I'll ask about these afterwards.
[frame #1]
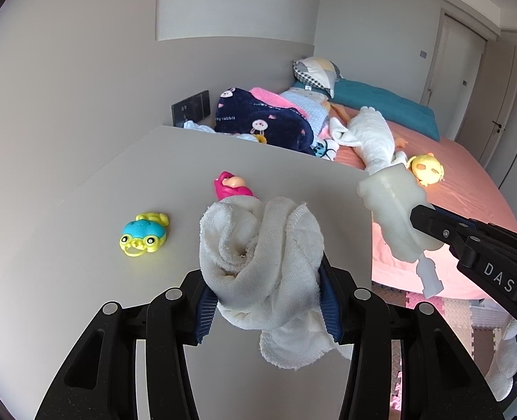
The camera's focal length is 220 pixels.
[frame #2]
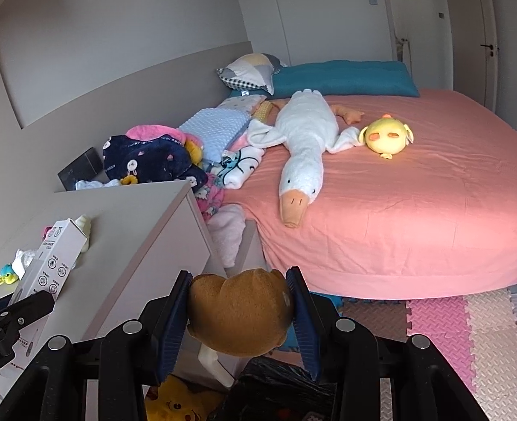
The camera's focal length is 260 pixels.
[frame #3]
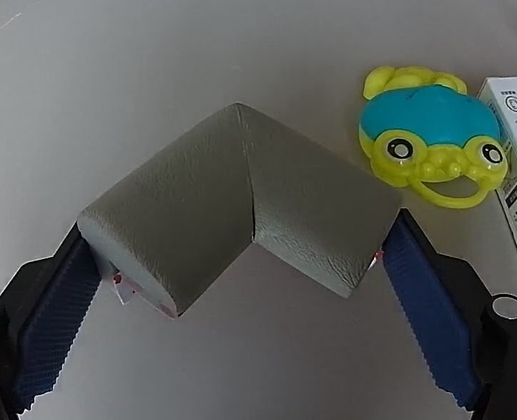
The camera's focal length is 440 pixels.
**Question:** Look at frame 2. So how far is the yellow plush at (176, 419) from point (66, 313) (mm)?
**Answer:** Taking depth into account, the yellow plush at (176, 419) and point (66, 313) are 651 millimeters apart.

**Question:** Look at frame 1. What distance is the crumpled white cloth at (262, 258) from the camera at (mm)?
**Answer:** From where the picture was taken, the crumpled white cloth at (262, 258) is about 87 millimeters away.

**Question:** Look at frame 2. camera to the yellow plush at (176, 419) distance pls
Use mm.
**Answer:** The yellow plush at (176, 419) appears at a camera distance of 608 millimeters.

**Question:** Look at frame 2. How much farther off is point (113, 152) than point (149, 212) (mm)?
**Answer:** Behind point (149, 212), at a greater camera distance, sits point (113, 152), by 316 millimeters.

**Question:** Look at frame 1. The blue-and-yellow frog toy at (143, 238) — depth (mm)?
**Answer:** The blue-and-yellow frog toy at (143, 238) has a depth from the camera of 218 millimeters.

